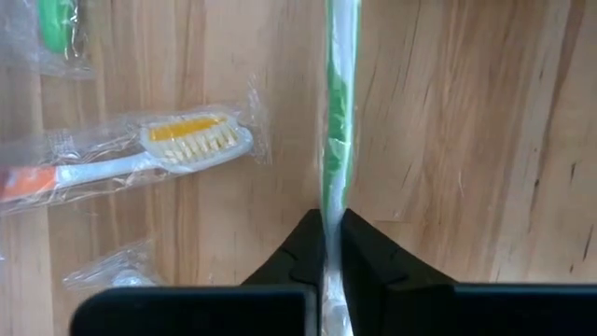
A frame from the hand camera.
### Taking 21 centimeters as the threshold, is pixel (489, 128) beyond it from the camera? True or false?
false

### pixel (250, 30) further from lens than pixel (290, 262)
True or false?
true

### How far does the camera sit from pixel (365, 119)? (Unit: centimetres)
9.8

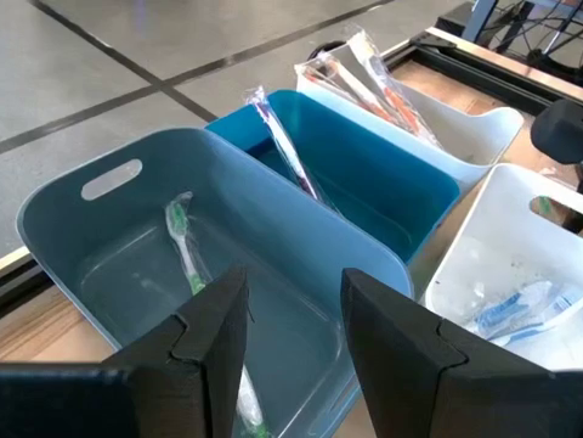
### Taking 500 centimeters as the threshold, is pixel (514, 24) beyond it from the camera? True or false?
false

### pixel (119, 112) further from lens than pixel (177, 139)
True or false?
true

### How far does the camera sit from pixel (199, 245)? (Unit: centimetres)
30.2

